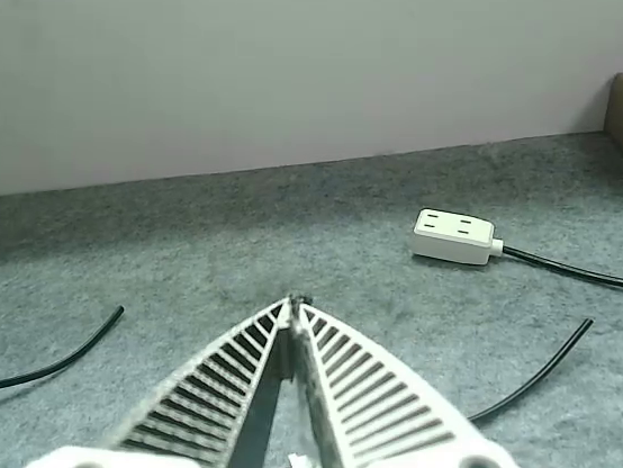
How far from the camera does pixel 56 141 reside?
0.47 meters

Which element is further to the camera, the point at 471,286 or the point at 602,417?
the point at 471,286

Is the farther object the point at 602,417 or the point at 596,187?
the point at 596,187

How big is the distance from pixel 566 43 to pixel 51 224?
0.46 m

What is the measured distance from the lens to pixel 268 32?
0.41 m

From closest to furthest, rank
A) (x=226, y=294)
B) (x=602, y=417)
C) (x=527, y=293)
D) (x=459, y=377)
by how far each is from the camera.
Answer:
(x=602, y=417)
(x=459, y=377)
(x=527, y=293)
(x=226, y=294)

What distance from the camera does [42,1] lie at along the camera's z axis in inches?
15.56

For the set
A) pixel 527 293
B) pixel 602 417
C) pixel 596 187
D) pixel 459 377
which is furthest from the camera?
pixel 596 187

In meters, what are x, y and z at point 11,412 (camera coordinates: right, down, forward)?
(-0.165, 0.098, 0.279)

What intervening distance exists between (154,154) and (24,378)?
0.24 meters

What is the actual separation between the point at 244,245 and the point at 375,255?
9.9cm

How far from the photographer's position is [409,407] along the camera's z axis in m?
0.09

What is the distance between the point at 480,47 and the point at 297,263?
23.4 cm

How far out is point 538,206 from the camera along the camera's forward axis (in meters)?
0.37

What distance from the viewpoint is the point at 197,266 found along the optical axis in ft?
1.20

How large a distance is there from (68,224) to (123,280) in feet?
0.38

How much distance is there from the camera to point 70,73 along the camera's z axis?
42.9 centimetres

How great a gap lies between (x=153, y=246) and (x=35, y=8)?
8.24 inches

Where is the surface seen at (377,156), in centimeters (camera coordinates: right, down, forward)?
(6.1, -7.1, 46.8)

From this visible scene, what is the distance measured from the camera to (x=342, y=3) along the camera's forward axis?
1.298 feet

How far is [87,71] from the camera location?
1.403ft

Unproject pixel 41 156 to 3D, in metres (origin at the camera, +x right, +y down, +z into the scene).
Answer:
(-0.253, -0.072, 0.475)

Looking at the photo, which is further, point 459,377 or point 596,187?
point 596,187
